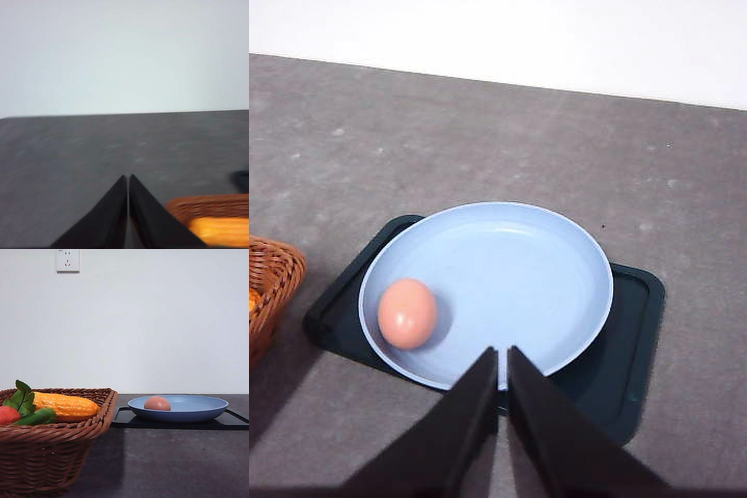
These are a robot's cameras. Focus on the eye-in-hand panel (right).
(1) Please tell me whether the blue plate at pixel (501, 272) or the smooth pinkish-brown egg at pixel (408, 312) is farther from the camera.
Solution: the blue plate
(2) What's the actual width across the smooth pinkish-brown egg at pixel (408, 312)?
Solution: around 4.3 centimetres
